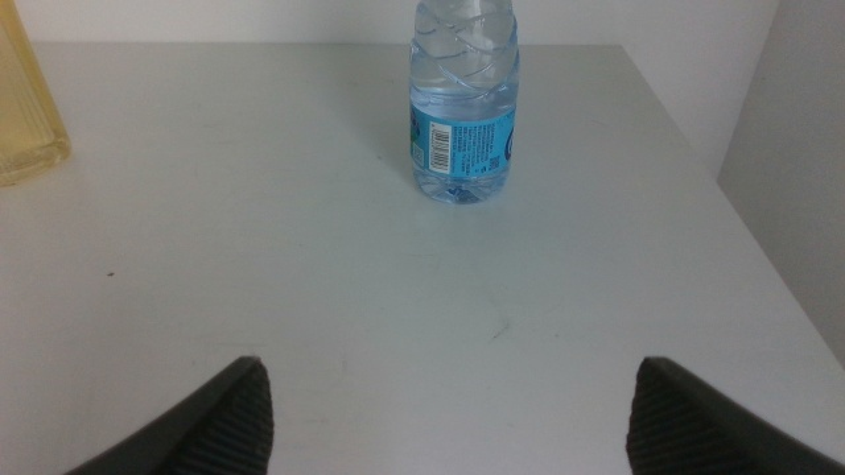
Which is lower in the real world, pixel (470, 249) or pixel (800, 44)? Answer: pixel (470, 249)
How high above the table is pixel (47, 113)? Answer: 0.030 meters
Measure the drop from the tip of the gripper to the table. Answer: 0.114 meters
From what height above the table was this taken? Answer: 0.212 meters
